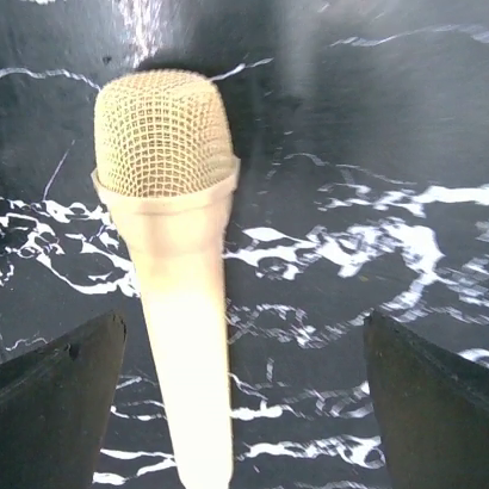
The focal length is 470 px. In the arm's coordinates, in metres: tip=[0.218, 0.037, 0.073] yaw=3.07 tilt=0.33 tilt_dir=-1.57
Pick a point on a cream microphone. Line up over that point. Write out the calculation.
Cream microphone: at (165, 177)
Going straight down, the gripper lands at: (246, 230)
Offset right in the picture: about -0.024 m
Offset up in the picture: about 0.041 m
Picture right, in the arm's axes = (cos(yaw), sin(yaw)) = (cos(3.07), sin(3.07)) = (-0.997, 0.072)
Picture up, in the arm's axes = (-sin(yaw), cos(yaw)) = (-0.072, -0.997)
Move = offset right * picture right + offset up * picture up = -0.024 * (-0.997, 0.072) + 0.041 * (-0.072, -0.997) = (0.021, -0.043) m
Target = tip + move = (0.218, 0.037) + (0.021, -0.043) = (0.239, -0.006) m
Length of the move = sqrt(0.021^2 + (-0.043)^2) = 0.048 m
Lined up already (within 0.02 m)? 0.048 >= 0.02, so no
